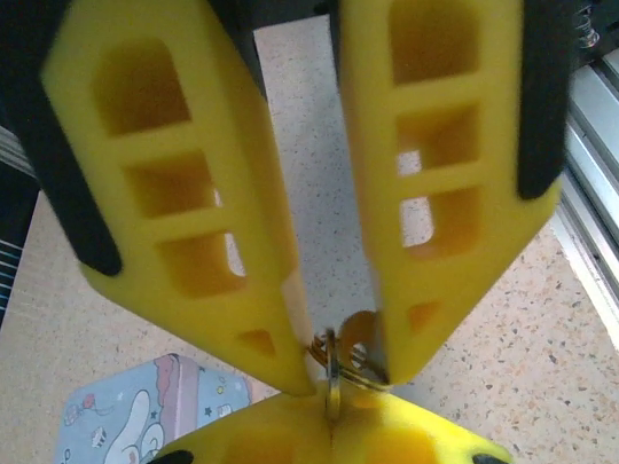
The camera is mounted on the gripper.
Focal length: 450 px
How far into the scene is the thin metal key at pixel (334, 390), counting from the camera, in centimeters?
Roughly 7.3 cm from the viewpoint.
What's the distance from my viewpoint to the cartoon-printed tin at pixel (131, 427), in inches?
Maybe 11.5 in.
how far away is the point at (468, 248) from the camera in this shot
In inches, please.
Roughly 2.4 in.
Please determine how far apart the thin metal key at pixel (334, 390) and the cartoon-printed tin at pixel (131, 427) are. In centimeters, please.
Close to 26.9 cm.
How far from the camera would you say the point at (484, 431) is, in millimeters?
Roughly 238 mm.
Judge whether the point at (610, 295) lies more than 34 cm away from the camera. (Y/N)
N.
